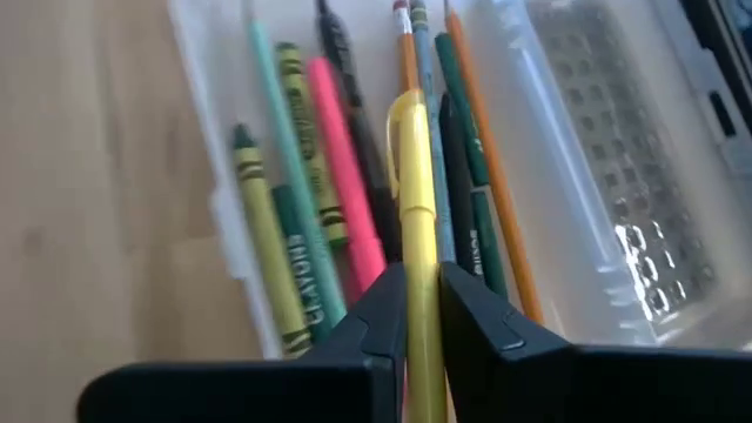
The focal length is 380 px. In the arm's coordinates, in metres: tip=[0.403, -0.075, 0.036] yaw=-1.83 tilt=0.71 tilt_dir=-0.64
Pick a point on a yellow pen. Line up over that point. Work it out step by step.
Yellow pen: pixel (418, 223)
Where the gripper would land: (376, 290)
Error right in the image ≈ -0.005 m, after correcting for the viewing angle (in raw pixels, the point is right of the landing spot)
Error up in the image ≈ 0.013 m
Image right, in the arm's axes = (cos(yaw), sin(yaw)) = (cos(-1.83), sin(-1.83)) = (-0.256, -0.967)
Image up, in the arm's axes = (-sin(yaw), cos(yaw)) = (0.967, -0.256)
Move = error right × image right + error up × image up = -0.005 × (-0.256, -0.967) + 0.013 × (0.967, -0.256) = (0.014, 0.002) m
New position = tip + move = (0.403, -0.075) + (0.014, 0.002) = (0.417, -0.073) m
Length of the move = √(0.014² + 0.002²) = 0.014 m
Lined up before the move (within 0.02 m)? 0.014 < 0.02, so yes
